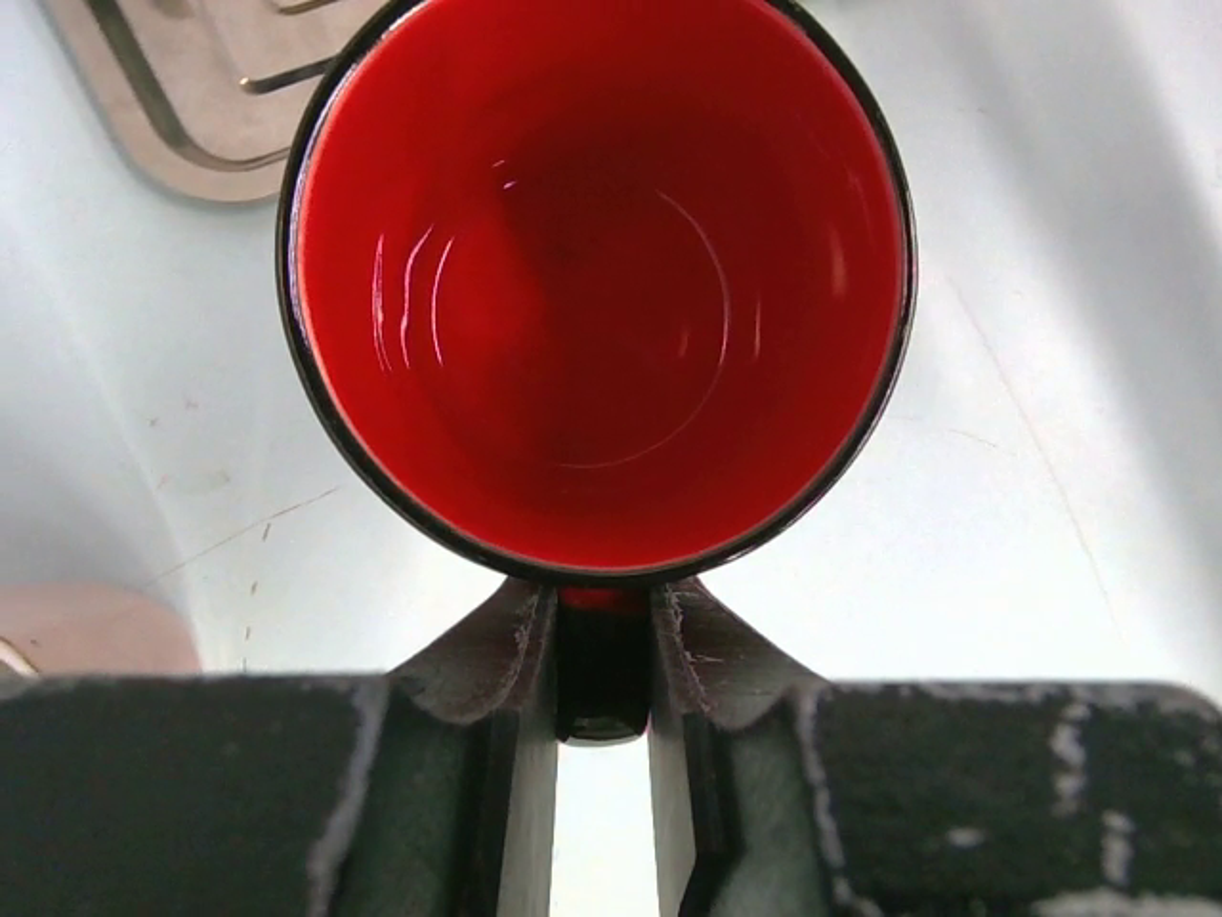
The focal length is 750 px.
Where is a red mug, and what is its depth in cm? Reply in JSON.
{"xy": [596, 249], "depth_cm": 15.6}
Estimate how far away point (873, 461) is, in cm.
31.4
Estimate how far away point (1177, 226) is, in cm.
36.1
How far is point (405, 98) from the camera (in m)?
0.112
